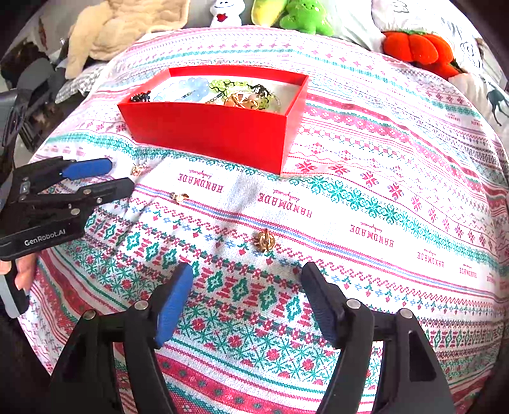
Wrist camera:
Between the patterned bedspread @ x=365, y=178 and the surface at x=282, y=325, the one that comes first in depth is the surface at x=282, y=325.
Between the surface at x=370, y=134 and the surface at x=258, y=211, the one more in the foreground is the surface at x=258, y=211.
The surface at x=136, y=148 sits 0.193 metres from the camera.
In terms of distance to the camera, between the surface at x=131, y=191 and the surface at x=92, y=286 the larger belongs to the surface at x=131, y=191.
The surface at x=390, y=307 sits 0.100 metres from the camera.
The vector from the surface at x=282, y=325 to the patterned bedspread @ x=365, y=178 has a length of 0.130 metres.
